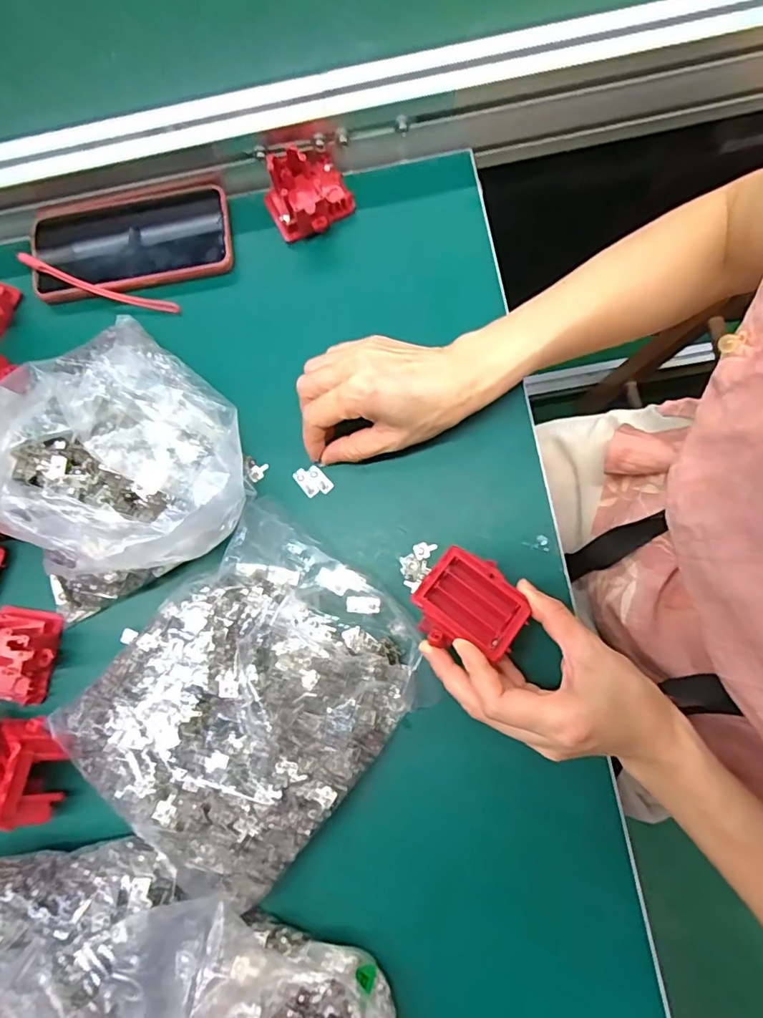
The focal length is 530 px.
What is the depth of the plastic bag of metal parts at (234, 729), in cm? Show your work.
Opposite edges: (369, 581), (134, 834)
Real span ≈ 22.9 cm
Span in the image = √((369 − 134)² + (834 − 581)²) = 345 px
Depth = focal length × real span ÷ span in the image = 530 × 22.9 ÷ 345 = 35.2 cm
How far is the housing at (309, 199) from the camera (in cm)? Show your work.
Opposite edges: (280, 148), (325, 232)
Real span ≈ 7.7 cm
Span in the image = √((325 − 280)² + (232 − 148)²) = 95 px
Depth = focal length × real span ÷ span in the image = 530 × 7.7 ÷ 95 = 43.0 cm
